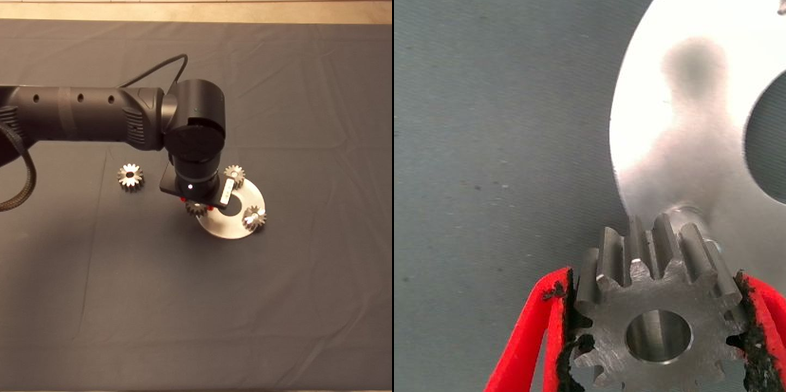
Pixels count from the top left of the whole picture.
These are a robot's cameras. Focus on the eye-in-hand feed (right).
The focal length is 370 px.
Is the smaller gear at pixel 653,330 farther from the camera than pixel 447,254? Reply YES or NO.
NO
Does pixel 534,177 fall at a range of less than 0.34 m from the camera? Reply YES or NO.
YES
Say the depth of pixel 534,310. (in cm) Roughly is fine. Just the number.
8
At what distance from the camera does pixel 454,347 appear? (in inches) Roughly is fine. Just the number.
7
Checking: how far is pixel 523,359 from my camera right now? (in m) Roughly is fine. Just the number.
0.07
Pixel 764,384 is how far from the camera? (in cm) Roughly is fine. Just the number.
7
